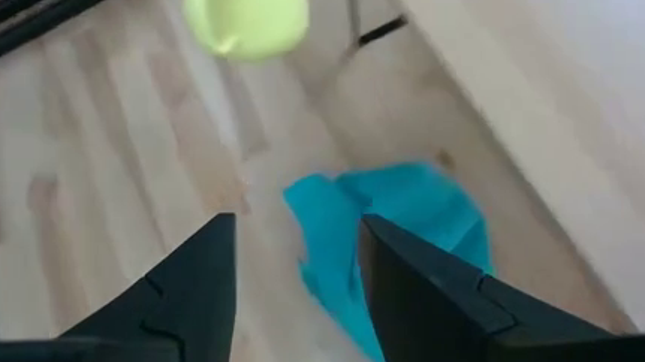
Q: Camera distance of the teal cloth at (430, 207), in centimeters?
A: 38.1 cm
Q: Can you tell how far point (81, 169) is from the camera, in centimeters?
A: 48.1 cm
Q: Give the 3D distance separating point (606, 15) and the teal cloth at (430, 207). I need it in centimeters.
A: 16.6 cm
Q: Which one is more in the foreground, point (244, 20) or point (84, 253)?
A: Point (244, 20)
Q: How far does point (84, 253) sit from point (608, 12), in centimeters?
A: 45.6 cm
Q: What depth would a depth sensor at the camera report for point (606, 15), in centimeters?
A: 29.4 cm
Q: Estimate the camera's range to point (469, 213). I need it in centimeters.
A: 38.9 cm
